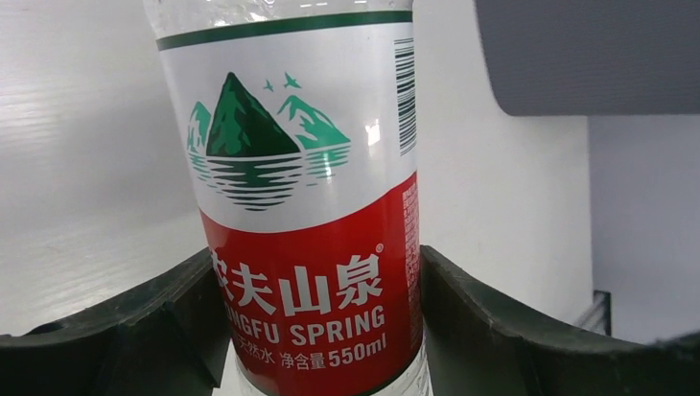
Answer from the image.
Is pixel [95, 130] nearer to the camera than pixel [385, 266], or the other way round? pixel [385, 266]
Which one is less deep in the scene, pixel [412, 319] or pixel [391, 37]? pixel [391, 37]
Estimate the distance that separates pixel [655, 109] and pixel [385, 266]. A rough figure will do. approximately 376 millimeters
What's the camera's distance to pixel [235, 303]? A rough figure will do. approximately 105 millimeters
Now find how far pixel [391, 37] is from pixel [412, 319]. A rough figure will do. approximately 73 millimeters
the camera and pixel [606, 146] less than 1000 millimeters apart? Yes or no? yes
